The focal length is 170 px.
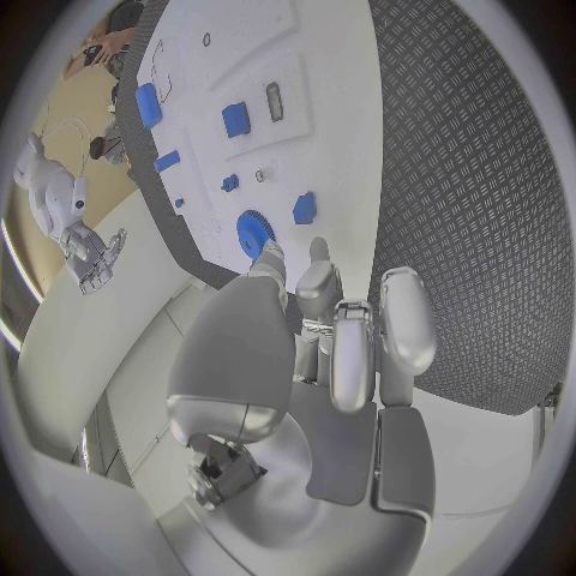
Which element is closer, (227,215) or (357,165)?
(357,165)

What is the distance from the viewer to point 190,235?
1.211ft

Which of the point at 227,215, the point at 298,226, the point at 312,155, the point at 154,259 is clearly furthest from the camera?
the point at 154,259

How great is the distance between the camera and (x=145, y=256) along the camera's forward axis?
865mm

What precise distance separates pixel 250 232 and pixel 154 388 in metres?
1.308

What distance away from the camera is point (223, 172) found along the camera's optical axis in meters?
0.171

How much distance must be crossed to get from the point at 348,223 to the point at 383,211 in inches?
1.22

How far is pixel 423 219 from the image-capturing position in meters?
0.098

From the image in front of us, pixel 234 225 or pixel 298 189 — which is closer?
pixel 298 189

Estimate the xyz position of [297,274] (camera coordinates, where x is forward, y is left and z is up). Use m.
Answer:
(0.207, -0.008, 0.015)

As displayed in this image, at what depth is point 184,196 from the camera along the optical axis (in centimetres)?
23.4

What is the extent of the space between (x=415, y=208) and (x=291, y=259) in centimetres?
14.0

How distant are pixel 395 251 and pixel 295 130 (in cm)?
10.9

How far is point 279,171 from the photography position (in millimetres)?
136

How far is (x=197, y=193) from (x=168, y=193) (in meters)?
0.121

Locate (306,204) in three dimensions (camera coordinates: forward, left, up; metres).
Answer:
(0.127, -0.013, 0.056)

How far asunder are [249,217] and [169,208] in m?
0.346

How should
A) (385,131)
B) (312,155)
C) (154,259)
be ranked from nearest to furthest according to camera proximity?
(385,131) → (312,155) → (154,259)

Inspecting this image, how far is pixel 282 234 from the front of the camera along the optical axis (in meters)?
0.180

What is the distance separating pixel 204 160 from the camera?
17.3 centimetres

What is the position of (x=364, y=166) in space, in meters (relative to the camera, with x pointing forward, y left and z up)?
(0.098, -0.053, 0.071)

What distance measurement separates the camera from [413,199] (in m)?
0.095

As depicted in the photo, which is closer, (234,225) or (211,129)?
(211,129)
